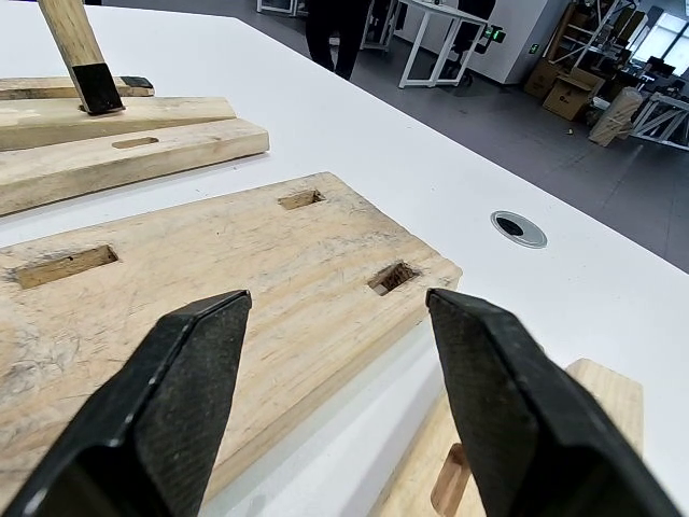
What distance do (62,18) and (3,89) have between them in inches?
3.85

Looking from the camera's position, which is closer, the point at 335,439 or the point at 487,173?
the point at 335,439

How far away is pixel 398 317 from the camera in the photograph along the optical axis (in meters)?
0.173

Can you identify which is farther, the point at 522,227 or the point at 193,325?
the point at 522,227

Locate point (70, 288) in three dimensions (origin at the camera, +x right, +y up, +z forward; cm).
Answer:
(-11.7, -0.4, 14.1)

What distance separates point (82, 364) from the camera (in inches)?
4.75

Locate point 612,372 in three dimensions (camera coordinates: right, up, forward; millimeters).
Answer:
(160, -55, 192)

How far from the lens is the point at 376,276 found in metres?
0.194

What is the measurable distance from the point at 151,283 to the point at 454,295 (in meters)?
0.135

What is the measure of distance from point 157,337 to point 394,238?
0.586ft

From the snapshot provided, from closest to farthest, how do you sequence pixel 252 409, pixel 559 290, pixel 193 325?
pixel 193 325
pixel 252 409
pixel 559 290

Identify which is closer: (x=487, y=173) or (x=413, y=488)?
(x=413, y=488)

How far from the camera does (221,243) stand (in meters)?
0.181

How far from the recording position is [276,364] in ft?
0.456

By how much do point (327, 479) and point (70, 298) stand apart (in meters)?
0.133

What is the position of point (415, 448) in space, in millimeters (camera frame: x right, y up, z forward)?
(31, -72, 139)

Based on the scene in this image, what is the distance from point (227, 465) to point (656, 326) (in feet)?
1.121

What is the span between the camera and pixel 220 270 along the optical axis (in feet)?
0.551

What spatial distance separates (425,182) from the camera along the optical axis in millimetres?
355

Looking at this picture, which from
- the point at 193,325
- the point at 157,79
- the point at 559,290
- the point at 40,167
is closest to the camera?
the point at 193,325

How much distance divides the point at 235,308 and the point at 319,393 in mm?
70

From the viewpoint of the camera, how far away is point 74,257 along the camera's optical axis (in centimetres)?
15.6

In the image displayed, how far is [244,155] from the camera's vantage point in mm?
298
